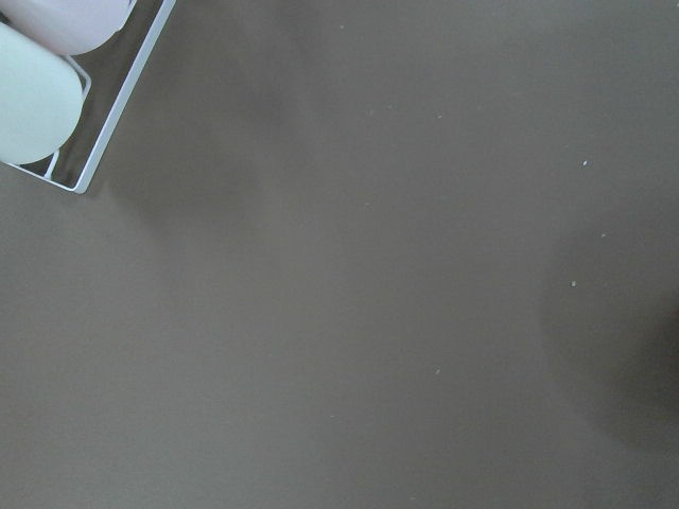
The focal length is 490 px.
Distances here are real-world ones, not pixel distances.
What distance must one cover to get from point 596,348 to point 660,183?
14.4 cm

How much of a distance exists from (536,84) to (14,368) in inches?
18.60

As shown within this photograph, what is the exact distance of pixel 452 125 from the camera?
0.399 metres

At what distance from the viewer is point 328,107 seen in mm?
397

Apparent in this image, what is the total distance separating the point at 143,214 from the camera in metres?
0.390

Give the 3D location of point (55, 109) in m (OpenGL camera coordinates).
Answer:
(-0.171, 0.089, -0.296)

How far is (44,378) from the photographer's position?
383 mm

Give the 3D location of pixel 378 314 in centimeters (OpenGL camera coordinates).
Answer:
(3.0, -4.5, -39.2)

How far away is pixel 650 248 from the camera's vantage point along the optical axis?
39.9 centimetres

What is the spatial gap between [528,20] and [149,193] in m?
0.338

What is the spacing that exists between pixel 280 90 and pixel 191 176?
0.325ft

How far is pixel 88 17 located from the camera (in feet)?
0.982

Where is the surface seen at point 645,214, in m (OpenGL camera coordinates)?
(0.248, 0.035, -0.400)

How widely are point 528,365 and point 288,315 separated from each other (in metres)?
0.196

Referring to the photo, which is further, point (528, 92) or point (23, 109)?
point (528, 92)

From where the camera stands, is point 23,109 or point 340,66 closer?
point 23,109

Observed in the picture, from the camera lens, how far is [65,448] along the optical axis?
1.252 feet

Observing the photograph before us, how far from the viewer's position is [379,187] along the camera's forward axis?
0.395 metres

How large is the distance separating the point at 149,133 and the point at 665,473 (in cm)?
49.5

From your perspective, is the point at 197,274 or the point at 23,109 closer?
the point at 23,109

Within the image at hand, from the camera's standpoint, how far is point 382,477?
0.387 meters
